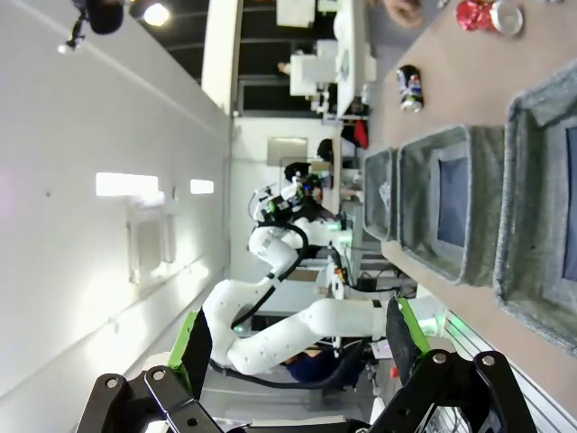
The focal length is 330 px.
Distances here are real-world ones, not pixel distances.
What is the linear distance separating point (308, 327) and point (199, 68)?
551.2 cm

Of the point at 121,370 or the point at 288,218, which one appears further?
the point at 121,370

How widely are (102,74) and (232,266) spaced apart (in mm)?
4072

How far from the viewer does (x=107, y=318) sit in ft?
7.583

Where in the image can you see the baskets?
(451, 143)

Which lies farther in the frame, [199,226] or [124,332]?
[199,226]

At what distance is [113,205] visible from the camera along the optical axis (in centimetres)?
242.2

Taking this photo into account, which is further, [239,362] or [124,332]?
[124,332]

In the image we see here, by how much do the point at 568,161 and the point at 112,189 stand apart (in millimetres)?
2750

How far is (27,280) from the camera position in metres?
1.495

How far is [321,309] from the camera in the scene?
89.7 cm

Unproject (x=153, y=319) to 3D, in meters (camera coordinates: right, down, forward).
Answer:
(-1.340, 0.954, 3.073)

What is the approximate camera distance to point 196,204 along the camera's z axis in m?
4.197

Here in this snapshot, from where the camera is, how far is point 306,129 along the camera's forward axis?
218.97 inches

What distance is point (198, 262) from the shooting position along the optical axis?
4.320m

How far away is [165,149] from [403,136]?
2.933m

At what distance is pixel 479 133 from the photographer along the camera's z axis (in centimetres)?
36.3

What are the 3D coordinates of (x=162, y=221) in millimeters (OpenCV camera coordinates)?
(-1296, -42, 3309)
